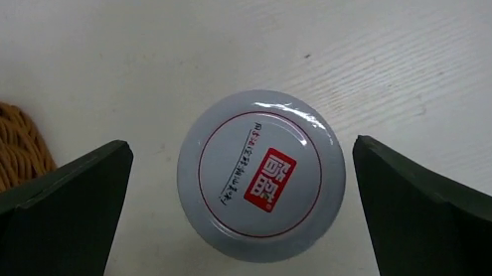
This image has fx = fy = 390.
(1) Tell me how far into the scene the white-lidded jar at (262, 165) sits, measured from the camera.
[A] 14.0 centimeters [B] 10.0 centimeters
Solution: A
